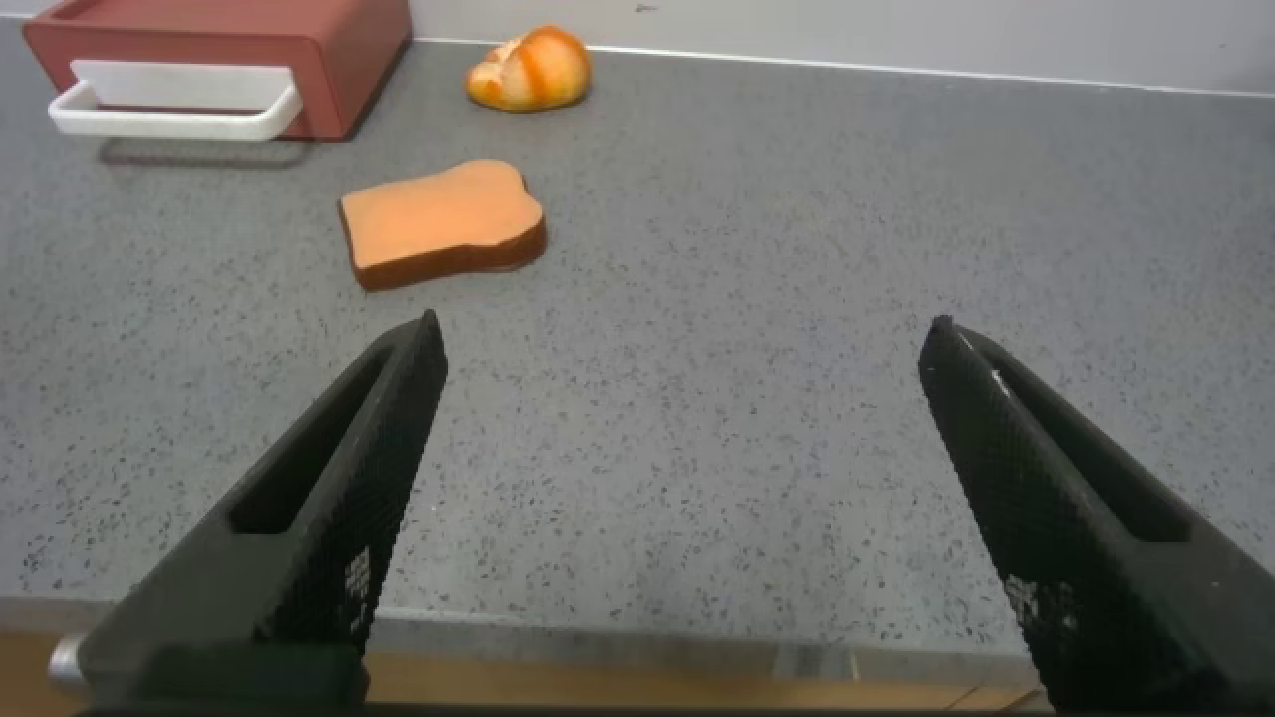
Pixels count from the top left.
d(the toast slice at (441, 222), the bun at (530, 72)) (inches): 7.8
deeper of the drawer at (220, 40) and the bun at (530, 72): bun
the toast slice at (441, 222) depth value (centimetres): 39.3
